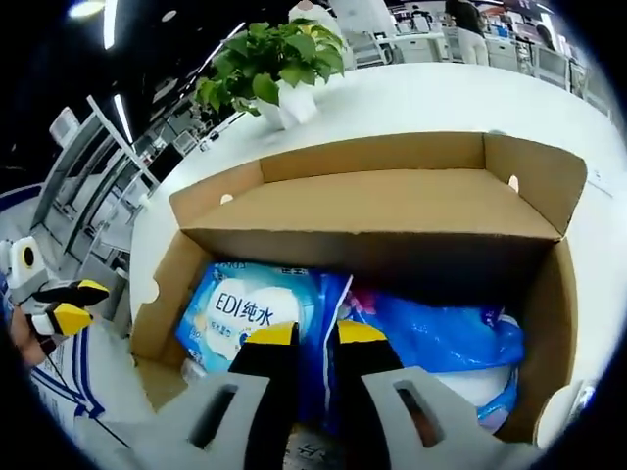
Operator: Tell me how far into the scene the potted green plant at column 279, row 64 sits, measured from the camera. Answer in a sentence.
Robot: In this image, the depth of the potted green plant at column 279, row 64 is roughly 31.6 cm.
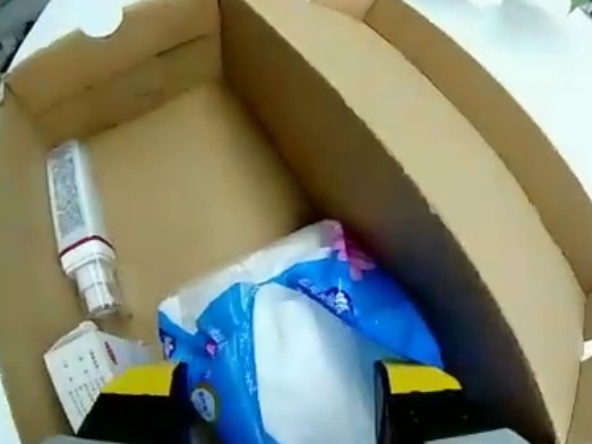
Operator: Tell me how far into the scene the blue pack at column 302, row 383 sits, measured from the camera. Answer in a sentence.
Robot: In this image, the depth of the blue pack at column 302, row 383 is roughly 10.8 cm.
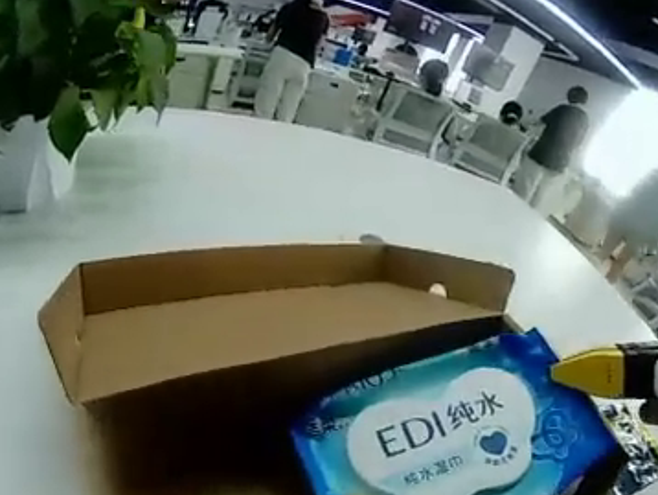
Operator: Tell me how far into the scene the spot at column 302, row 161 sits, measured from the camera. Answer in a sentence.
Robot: In this image, the depth of the spot at column 302, row 161 is roughly 72.2 cm.
